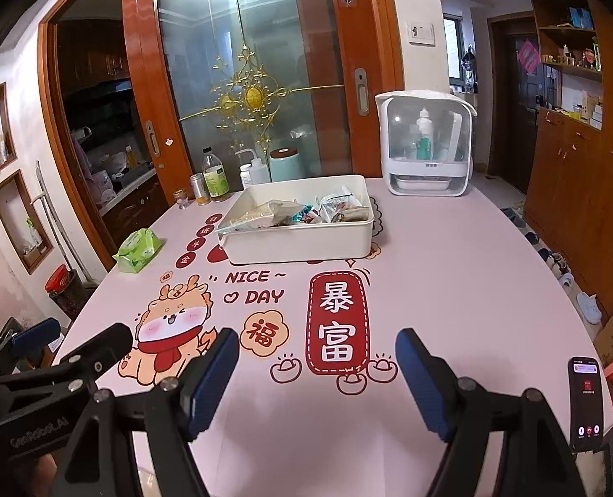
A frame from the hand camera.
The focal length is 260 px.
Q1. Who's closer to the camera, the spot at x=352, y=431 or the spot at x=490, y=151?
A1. spot at x=352, y=431

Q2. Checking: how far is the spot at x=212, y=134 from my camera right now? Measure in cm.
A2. 83.0

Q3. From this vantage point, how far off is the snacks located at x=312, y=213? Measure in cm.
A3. 58.7

